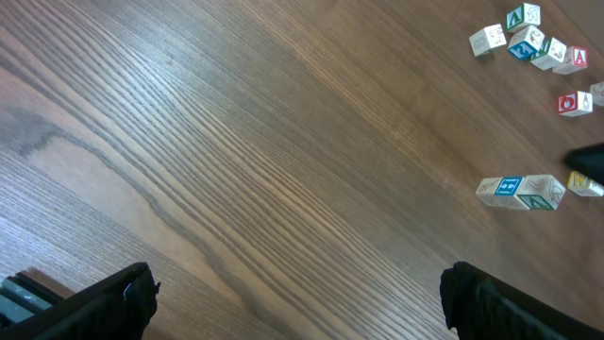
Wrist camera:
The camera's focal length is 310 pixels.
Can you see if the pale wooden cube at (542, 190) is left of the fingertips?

No

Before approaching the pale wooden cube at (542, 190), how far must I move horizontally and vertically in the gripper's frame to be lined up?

The gripper should go 0.273 m right and 0.100 m down.

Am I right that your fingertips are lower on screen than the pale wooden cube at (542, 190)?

Yes.

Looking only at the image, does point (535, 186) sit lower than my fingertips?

No.

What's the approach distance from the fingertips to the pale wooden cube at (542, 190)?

0.230 m along the approach axis.

